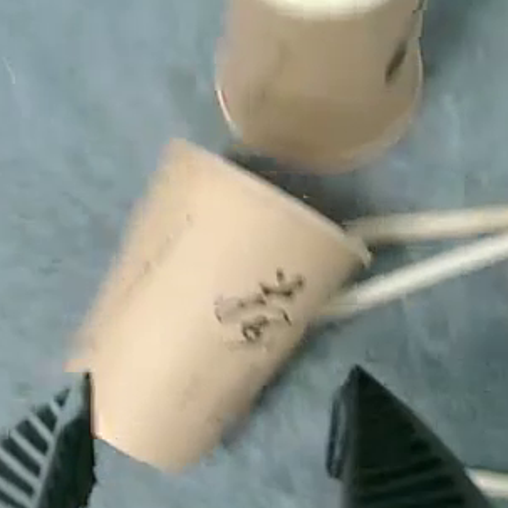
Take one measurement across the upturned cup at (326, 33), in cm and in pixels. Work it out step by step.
True size ≈ 5.6 cm
Edges: (224, 26), (418, 41)
Apparent size = √((418 − 224)² + (41 − 26)²) = 195 px
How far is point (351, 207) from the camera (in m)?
0.255
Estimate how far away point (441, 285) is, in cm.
24.7
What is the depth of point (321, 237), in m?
0.196
